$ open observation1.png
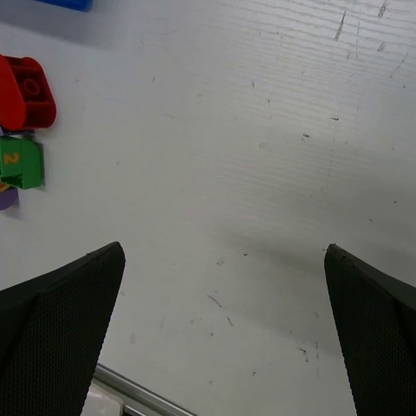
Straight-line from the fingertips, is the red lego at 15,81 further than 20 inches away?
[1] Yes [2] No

[2] No

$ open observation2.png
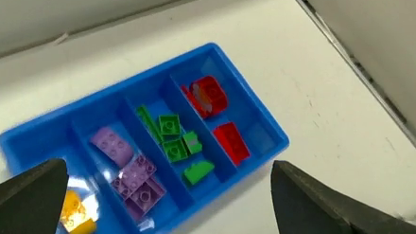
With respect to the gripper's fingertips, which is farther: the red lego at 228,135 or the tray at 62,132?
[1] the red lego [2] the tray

[1] the red lego

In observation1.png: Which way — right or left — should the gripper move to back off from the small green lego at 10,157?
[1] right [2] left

[1] right

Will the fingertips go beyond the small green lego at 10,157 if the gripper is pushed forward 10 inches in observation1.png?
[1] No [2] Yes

[2] Yes

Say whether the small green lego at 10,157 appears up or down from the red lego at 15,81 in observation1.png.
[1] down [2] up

[1] down

